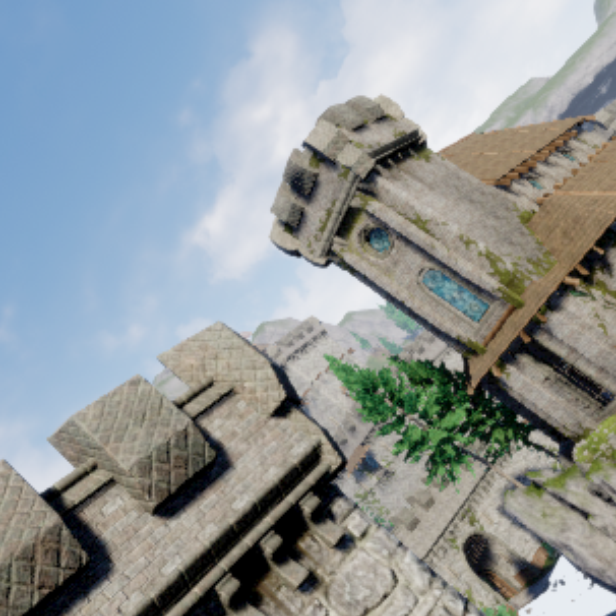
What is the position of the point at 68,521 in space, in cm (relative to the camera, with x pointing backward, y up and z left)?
(-830, -293, 329)

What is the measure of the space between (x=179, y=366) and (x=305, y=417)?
7.82ft

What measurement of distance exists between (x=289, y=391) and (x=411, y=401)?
1081 inches

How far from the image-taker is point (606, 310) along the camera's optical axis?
3261 centimetres

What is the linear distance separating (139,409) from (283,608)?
3586mm

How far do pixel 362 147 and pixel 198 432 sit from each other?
28.1m

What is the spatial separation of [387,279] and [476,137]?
58.2ft

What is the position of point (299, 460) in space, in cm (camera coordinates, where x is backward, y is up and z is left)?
(-1033, -249, 17)

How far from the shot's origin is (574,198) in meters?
35.2

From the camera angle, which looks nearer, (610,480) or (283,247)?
(610,480)

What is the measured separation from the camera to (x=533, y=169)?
4146cm

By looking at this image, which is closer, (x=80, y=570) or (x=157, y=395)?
(x=80, y=570)

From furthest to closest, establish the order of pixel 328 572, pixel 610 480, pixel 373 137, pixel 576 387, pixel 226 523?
pixel 373 137 → pixel 576 387 → pixel 610 480 → pixel 328 572 → pixel 226 523

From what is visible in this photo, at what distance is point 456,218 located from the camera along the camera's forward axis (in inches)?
1355

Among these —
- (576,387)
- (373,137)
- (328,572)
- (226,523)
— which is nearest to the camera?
(226,523)

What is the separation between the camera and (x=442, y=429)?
39028mm

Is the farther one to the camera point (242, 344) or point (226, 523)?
point (242, 344)

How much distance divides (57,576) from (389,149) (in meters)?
32.1

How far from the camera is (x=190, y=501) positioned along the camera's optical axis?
361 inches

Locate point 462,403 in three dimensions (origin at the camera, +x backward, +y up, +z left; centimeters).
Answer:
(-4143, -616, -935)

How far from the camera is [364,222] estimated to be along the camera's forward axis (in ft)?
118

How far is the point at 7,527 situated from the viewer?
293 inches

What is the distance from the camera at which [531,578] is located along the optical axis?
57832 millimetres
